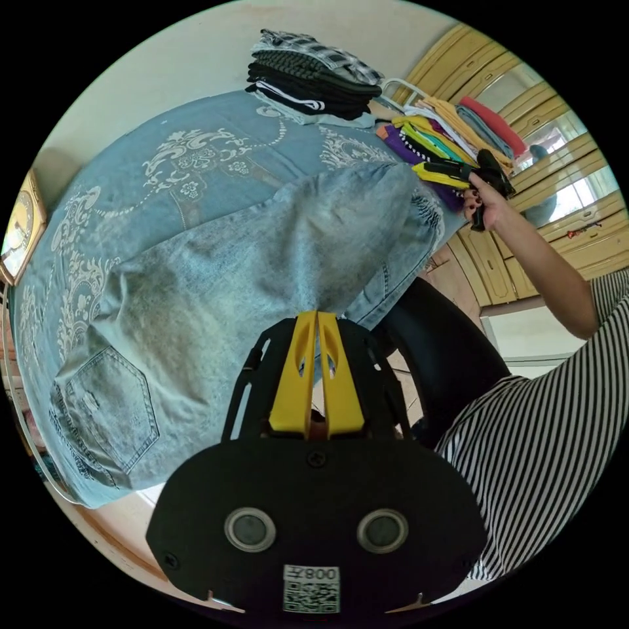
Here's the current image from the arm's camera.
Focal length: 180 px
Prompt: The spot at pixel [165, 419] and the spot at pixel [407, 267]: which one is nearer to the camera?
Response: The spot at pixel [165, 419].

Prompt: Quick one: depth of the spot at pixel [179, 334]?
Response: 10.7 inches.

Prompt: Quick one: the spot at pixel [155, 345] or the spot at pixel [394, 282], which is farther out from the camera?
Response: The spot at pixel [394, 282].

